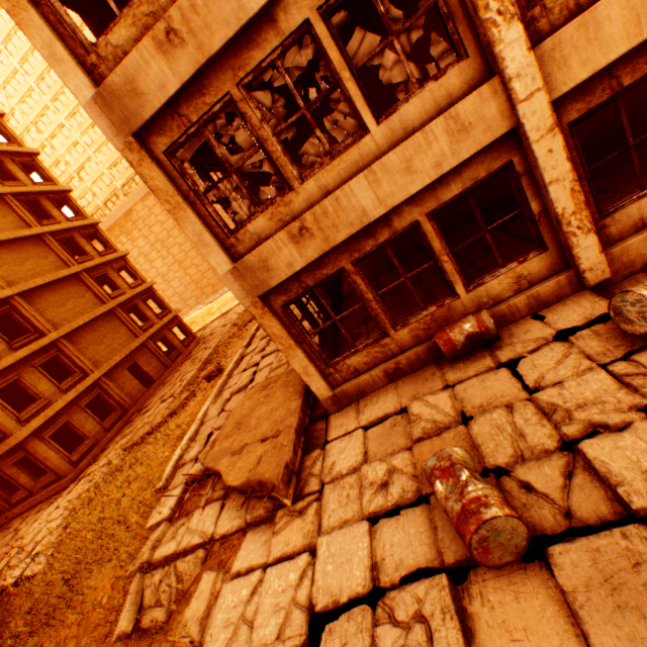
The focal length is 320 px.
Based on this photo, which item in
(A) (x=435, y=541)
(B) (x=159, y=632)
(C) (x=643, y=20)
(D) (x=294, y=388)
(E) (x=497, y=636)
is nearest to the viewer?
(E) (x=497, y=636)

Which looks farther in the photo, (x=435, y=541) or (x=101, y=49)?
(x=101, y=49)

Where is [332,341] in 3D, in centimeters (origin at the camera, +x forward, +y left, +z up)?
(816, -22, -45)

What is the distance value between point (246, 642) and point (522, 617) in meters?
3.08

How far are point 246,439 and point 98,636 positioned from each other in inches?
177

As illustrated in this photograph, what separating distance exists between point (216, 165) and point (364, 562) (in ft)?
26.0

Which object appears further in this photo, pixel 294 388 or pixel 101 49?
pixel 294 388

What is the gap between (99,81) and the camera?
4633 millimetres

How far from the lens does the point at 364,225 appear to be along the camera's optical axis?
200 inches

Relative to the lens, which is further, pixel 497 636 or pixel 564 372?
pixel 564 372

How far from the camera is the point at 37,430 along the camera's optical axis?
15.9 m

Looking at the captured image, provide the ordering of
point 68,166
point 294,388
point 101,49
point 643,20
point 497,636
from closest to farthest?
point 497,636 → point 643,20 → point 101,49 → point 294,388 → point 68,166

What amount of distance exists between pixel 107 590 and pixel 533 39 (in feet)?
39.5

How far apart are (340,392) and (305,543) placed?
8.72ft

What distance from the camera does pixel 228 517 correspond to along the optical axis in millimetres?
5961

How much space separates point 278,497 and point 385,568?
7.52 ft

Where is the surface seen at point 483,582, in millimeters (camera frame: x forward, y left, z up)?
(2938, -1455, -2355)

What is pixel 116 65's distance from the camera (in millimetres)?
4539

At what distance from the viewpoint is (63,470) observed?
15.9m

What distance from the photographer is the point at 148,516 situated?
7.85m

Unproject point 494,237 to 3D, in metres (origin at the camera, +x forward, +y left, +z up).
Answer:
(7.89, -4.18, 2.11)

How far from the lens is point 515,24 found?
3928 mm

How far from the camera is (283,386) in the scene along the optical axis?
782 cm
